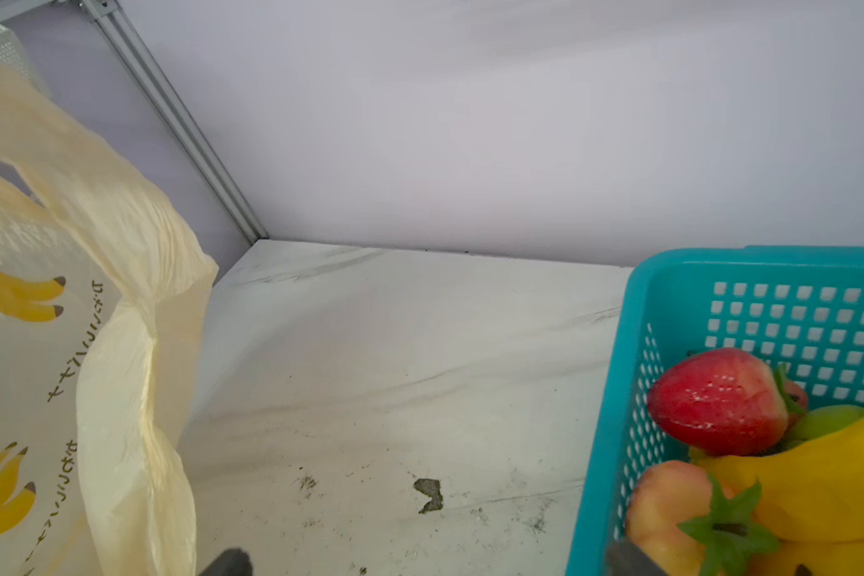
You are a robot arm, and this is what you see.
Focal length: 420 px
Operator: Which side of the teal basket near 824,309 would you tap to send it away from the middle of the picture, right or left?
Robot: Left
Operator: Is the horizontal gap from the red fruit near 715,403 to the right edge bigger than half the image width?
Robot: No
